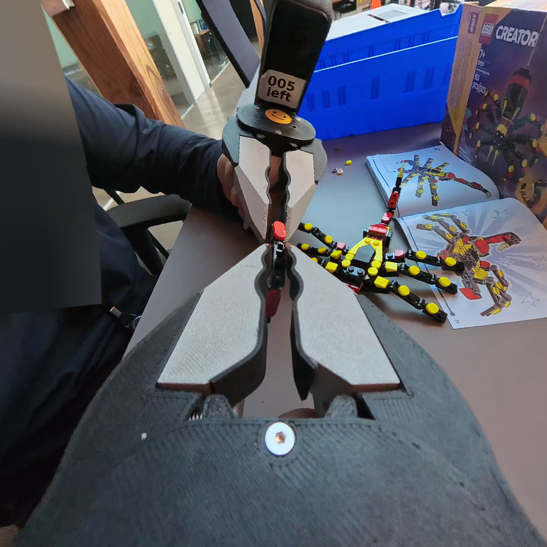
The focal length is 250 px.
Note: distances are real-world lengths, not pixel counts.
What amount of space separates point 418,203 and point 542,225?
0.323 feet

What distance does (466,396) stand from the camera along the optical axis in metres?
0.154

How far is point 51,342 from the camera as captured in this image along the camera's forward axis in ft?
0.859

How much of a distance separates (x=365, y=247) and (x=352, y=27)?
5.061 feet

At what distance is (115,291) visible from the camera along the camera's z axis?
33.1 cm

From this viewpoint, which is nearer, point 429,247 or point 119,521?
point 119,521

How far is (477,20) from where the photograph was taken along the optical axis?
22.2 cm

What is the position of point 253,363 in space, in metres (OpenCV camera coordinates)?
(-0.006, 0.026, 0.071)

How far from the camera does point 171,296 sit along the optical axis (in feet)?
0.915

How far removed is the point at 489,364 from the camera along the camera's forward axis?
161 mm

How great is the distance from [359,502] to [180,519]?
0.098 feet

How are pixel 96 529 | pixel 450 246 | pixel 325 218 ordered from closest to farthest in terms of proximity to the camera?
pixel 96 529
pixel 450 246
pixel 325 218

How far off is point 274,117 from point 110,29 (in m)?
0.957

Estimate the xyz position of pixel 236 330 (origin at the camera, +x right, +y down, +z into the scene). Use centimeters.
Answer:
(-1.2, 1.9, 8.0)

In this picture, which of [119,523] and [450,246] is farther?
[450,246]

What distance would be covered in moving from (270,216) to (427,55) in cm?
34.7

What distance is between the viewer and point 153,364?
7.0cm

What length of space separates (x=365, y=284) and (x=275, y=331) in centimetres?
9.1

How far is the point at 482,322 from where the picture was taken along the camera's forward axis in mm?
178

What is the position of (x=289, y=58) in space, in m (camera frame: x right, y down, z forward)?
(0.013, -0.172, 0.194)

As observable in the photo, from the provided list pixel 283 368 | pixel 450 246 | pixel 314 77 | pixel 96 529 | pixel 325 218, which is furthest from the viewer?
pixel 314 77

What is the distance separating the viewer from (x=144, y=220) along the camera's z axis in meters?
0.511

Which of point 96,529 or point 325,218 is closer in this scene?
point 96,529
